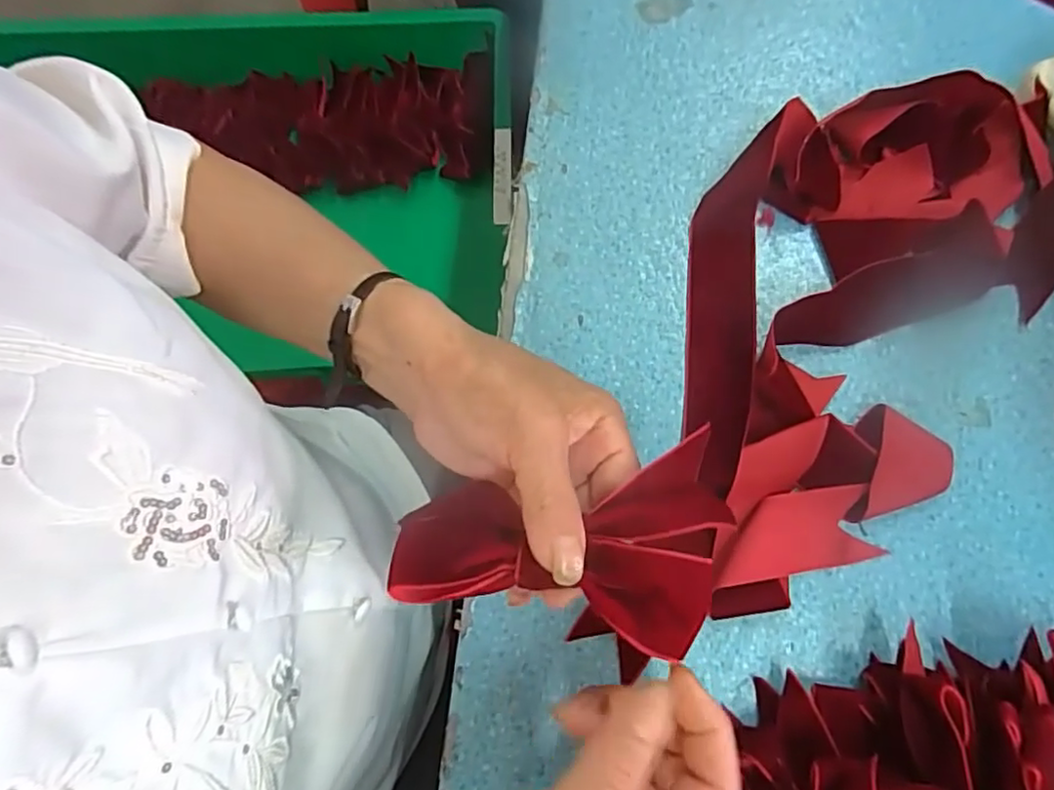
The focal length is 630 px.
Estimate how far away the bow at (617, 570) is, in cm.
24.2
